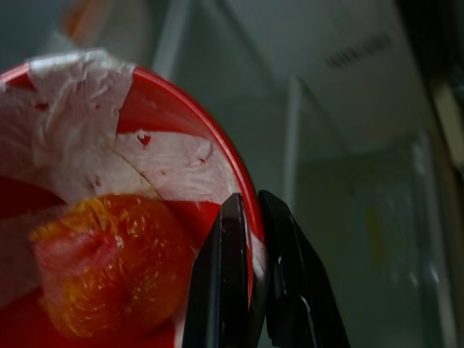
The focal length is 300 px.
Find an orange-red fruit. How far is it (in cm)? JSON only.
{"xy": [114, 260], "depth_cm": 11.3}
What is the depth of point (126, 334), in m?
0.123
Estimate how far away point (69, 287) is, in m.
0.118
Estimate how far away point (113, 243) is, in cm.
11.5
